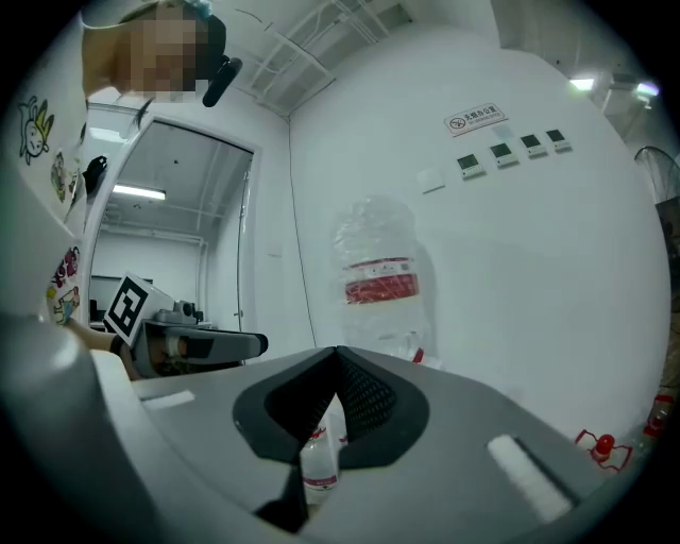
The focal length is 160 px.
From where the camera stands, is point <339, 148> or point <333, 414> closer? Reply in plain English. It looks like point <333, 414> is nearer.
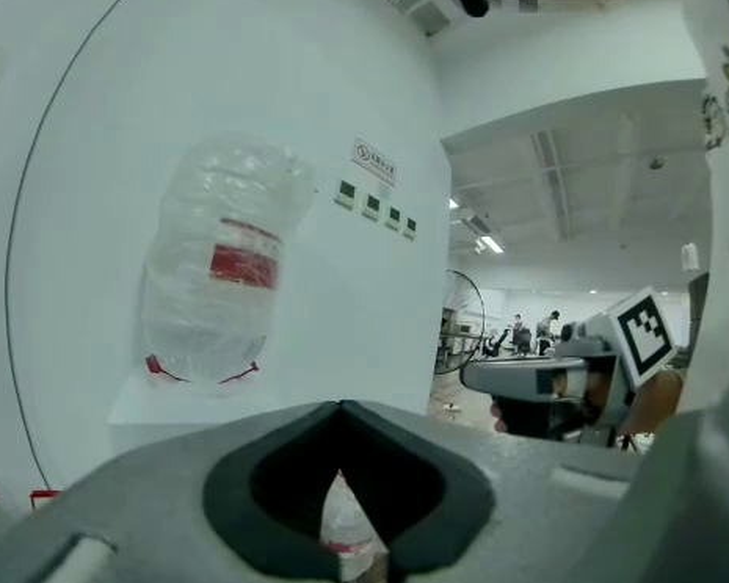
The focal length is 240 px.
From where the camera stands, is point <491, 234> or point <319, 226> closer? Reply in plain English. It looks like point <319, 226> is nearer.
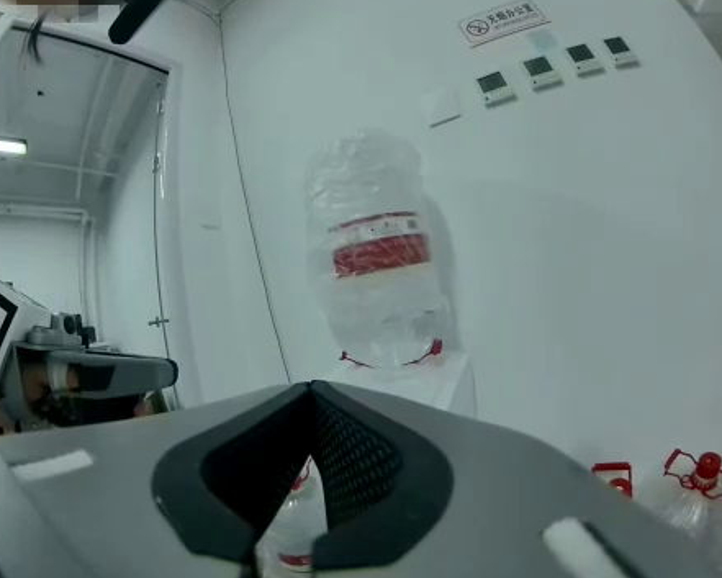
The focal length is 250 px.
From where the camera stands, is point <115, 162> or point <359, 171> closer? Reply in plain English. It looks like point <359, 171> is nearer.
